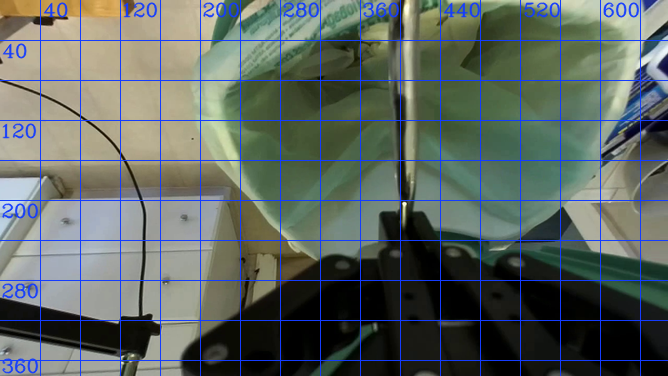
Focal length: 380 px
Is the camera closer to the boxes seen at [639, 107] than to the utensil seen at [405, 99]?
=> No.
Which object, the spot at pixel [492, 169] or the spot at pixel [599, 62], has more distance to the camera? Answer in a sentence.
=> Between the spot at pixel [492, 169] and the spot at pixel [599, 62], the more distant from the lens is the spot at pixel [492, 169].
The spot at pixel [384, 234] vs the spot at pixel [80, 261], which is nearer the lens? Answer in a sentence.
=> Depth-wise, of the spot at pixel [384, 234] and the spot at pixel [80, 261], the nearer is the spot at pixel [384, 234].
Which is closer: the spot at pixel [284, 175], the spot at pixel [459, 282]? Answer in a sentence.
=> Comparing how far the spot at pixel [284, 175] and the spot at pixel [459, 282] are from the camera, the nearer is the spot at pixel [459, 282].
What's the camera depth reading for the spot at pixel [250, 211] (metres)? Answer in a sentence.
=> The distance from the camera to the spot at pixel [250, 211] comes out to 2.067 m.
